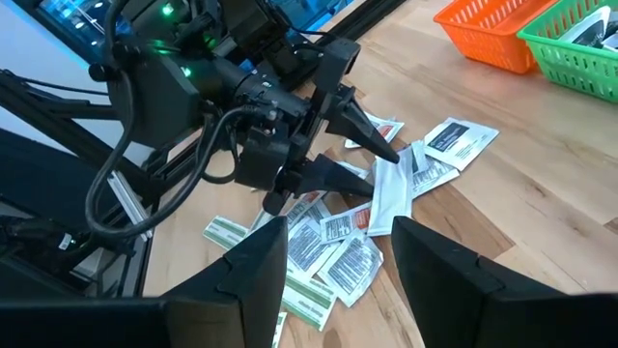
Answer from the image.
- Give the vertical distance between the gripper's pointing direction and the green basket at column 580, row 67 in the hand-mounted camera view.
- Estimate: 4.9 cm up.
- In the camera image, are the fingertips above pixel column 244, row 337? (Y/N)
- Y.
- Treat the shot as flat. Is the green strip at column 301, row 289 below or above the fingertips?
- The green strip at column 301, row 289 appears below the fingertips in the shot.
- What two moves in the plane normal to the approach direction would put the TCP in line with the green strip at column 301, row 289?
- Move the gripper 2.2 cm left and 14.5 cm down.
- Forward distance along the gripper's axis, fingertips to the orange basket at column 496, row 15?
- Around 29.7 cm forward.
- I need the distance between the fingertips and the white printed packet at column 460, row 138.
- Around 22.8 cm to the white printed packet at column 460, row 138.
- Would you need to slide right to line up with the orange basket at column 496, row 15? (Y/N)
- Y
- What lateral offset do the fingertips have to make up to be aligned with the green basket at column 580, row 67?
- Something like 18.4 cm right.
